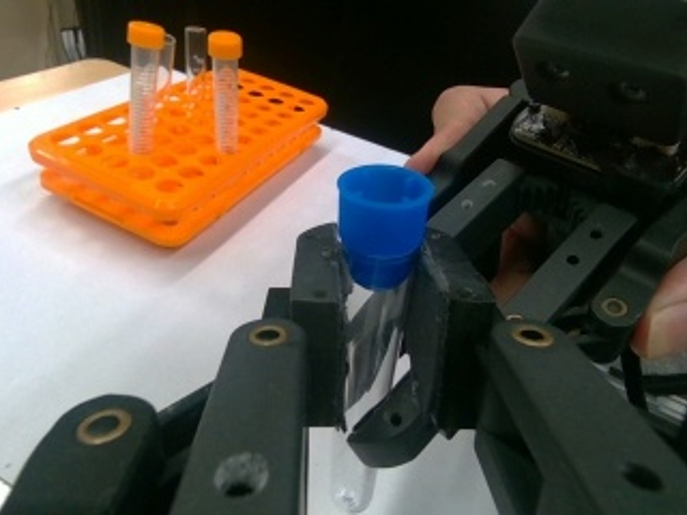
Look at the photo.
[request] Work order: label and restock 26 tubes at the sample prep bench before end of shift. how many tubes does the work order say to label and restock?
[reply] 26 tubes
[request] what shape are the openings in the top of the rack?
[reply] round
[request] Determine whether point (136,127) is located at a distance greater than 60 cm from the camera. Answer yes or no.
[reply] No
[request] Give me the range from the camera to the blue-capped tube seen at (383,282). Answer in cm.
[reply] 9.2 cm
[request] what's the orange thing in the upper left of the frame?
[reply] It's a plastic test tube rack with rows of holes.
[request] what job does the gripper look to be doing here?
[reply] It seems to be handling lab tubes, with one clear tube held between its jaws.
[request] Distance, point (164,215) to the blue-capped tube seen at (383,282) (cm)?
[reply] 23.3 cm
